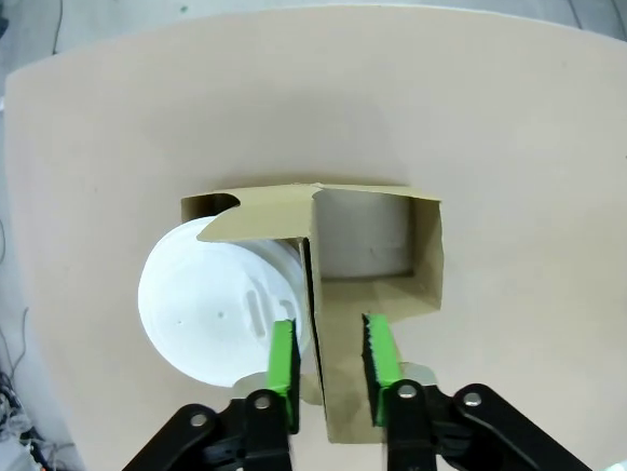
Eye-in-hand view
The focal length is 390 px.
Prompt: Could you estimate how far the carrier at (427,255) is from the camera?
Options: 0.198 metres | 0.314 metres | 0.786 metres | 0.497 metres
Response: 0.314 metres

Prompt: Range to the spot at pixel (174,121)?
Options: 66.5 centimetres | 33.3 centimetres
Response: 33.3 centimetres

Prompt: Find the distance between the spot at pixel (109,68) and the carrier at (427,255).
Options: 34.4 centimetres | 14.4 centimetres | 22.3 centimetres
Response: 34.4 centimetres

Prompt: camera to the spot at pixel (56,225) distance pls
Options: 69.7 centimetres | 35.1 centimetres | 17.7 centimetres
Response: 35.1 centimetres

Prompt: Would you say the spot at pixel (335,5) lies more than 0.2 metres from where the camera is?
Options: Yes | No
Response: Yes

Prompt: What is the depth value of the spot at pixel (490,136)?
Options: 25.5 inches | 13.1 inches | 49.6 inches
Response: 13.1 inches

